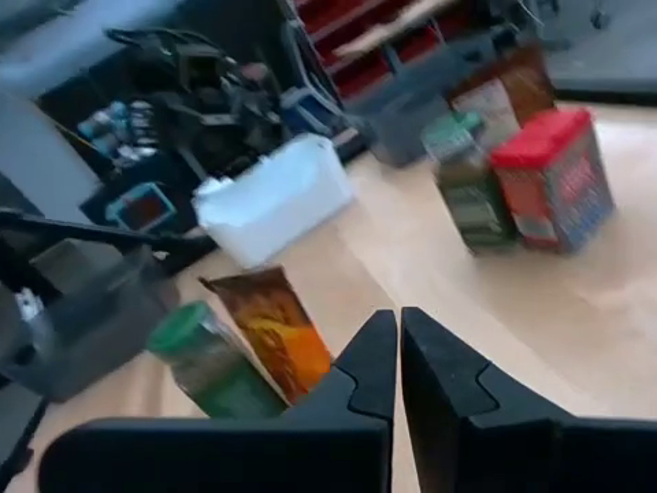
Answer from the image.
Input: How far away does the spot at (214, 59) sit from the point where this was shot?
Output: I'd say 531 mm.
Input: Is the spot at (233, 22) farther from the camera than the spot at (240, 240), or is it the other way around?
Output: Farther: the spot at (233, 22)
Input: distance from camera to the spot at (212, 319)?
Output: Looks like 279 mm.
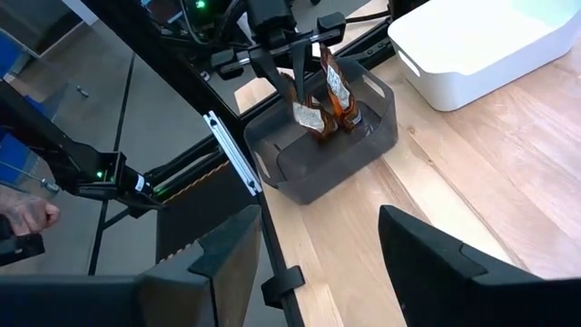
Input: How far away does the spot at (271, 51) sit from the point where this was shot?
Output: I'd say 376 mm.
Input: Is the spot at (339, 180) farther from the camera than the spot at (546, 261), or is it the other way around?
Output: Farther: the spot at (339, 180)
Input: distance from camera to the spot at (426, 23)?
Output: Looks like 397 mm.
